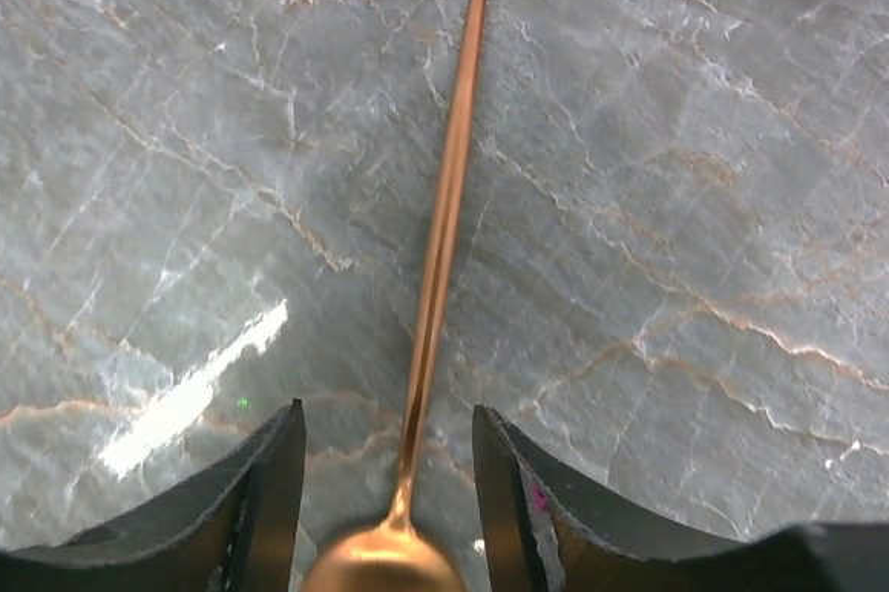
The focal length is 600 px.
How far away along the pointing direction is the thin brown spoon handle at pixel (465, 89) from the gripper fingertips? 9 centimetres
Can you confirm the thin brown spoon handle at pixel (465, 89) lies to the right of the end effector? yep
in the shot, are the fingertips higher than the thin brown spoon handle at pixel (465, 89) nope
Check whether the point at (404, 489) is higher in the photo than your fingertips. nope
